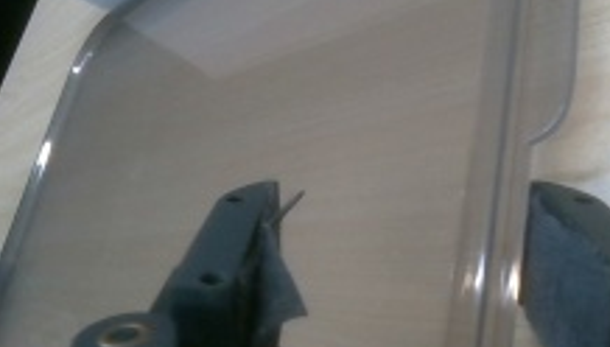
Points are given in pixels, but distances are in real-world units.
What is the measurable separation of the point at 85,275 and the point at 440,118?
19.8 centimetres

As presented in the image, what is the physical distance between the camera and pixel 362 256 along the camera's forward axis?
0.503ft

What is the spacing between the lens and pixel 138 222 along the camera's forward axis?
26.2 centimetres

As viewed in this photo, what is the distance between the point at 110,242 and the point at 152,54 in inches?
3.98

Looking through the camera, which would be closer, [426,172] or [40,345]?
[426,172]

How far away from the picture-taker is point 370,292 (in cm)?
14.3

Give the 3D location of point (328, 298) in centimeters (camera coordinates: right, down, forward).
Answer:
(0.7, 3.3, 16.0)

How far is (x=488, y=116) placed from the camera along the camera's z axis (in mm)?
131

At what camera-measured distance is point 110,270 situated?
0.265 m

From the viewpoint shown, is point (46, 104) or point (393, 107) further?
point (46, 104)

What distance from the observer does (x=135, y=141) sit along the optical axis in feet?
0.964

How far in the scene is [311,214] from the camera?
0.177 m

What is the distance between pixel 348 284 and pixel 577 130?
7.1 cm

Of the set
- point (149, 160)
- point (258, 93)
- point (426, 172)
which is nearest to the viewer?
point (426, 172)

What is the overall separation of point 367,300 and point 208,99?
5.44 inches

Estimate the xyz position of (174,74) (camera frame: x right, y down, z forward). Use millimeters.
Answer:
(-60, -46, 288)

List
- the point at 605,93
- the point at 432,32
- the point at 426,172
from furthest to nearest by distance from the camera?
the point at 432,32
the point at 426,172
the point at 605,93

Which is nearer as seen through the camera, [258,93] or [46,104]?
[258,93]

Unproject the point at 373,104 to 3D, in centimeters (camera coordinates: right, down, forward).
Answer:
(2.0, -2.0, 17.4)

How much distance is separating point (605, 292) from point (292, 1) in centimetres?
18.5

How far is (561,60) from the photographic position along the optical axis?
116 mm

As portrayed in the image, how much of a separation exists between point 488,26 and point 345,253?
2.67 inches

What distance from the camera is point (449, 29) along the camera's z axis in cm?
16.1
